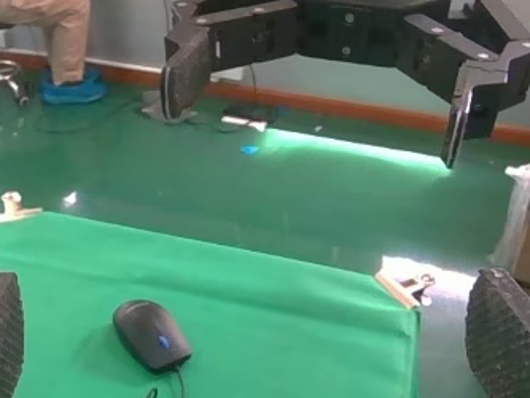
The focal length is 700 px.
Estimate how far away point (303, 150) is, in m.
2.99
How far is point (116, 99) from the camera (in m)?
3.45
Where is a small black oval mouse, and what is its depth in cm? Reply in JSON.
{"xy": [151, 335], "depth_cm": 74.4}
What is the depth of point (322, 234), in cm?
244.2
